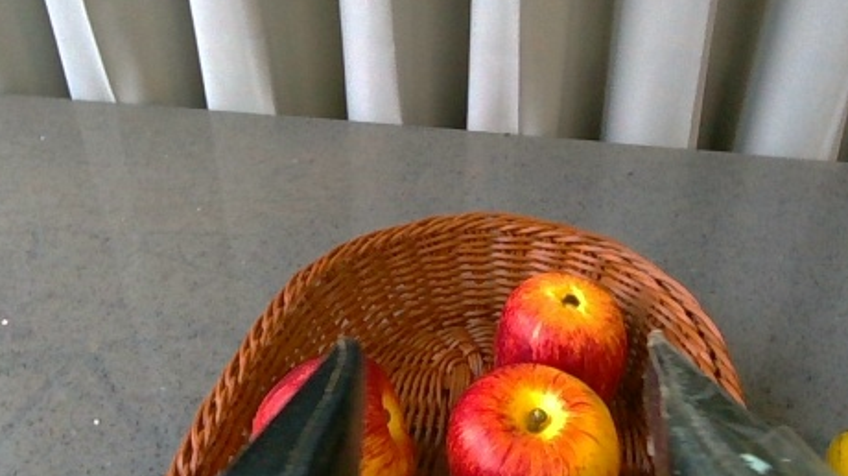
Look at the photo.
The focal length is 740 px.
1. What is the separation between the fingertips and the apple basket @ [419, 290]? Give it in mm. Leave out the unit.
356
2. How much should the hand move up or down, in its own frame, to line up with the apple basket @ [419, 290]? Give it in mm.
203 down
